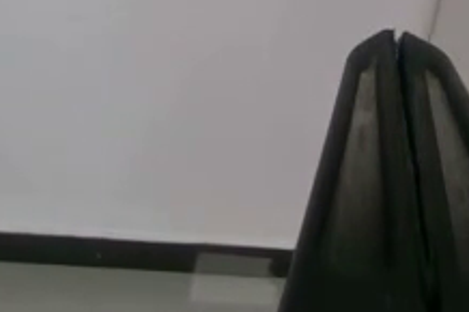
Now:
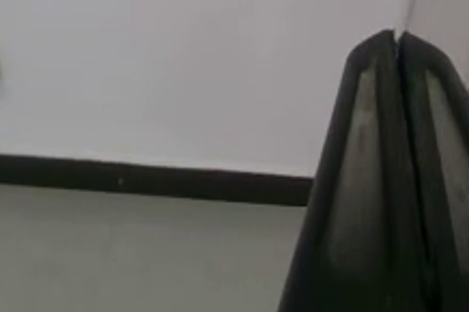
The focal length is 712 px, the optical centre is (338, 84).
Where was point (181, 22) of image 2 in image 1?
[160, 96]
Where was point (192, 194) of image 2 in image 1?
[177, 269]
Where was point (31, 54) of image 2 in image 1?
out of view
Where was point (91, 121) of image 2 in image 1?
[63, 197]
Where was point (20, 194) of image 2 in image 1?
out of view
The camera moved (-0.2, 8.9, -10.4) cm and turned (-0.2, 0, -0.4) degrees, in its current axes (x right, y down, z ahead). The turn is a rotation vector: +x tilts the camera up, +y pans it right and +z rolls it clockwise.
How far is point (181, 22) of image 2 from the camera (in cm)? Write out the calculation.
In image 1: (160, 96)
Lens distortion: small
With the camera's turn undone = (160, 96) rotated by (0.2, 0, 0.4) degrees = (160, 92)
Disparity in y = 92 - 22 = 70 px
Pixels from centre = 92 - 84 = 8 px
Depth = (focal length · move down - pixels from centre · move ahead) / disparity = (712 · 8.9 - 8 · (-10.4)) / 70 = (6336.8 - (-83.2)) / 70 = 6420 / 70 = 91.7 cm
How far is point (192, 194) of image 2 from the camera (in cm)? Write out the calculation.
In image 1: (177, 269)
Lens distortion: small
With the camera's turn undone = (177, 269) rotated by (0.2, 0, 0.4) degrees = (176, 265)
Disparity in y = 265 - 194 = 71 px
Pixels from centre = 265 - 84 = 181 px
Depth = (focal length · move down - pixels from centre · move ahead) / disparity = (712 · 8.9 - 181 · (-10.4)) / 71 = (6336.8 - (-1882.4)) / 71 = 8219.2 / 71 = 115.8 cm
